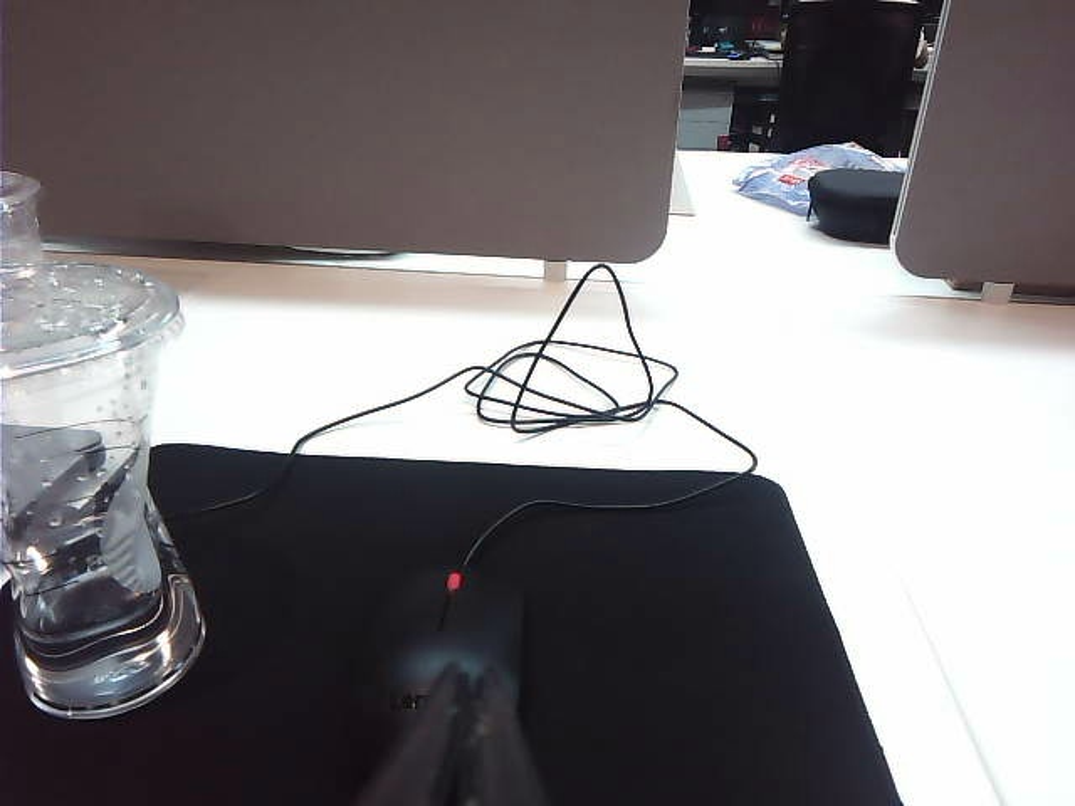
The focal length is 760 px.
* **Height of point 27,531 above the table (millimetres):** 89
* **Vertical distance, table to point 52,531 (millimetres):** 87
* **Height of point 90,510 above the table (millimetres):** 92
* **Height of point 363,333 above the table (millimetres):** 0
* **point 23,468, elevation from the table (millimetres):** 112
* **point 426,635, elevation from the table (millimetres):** 35
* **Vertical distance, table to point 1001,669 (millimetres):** 0
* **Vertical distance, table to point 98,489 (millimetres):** 98
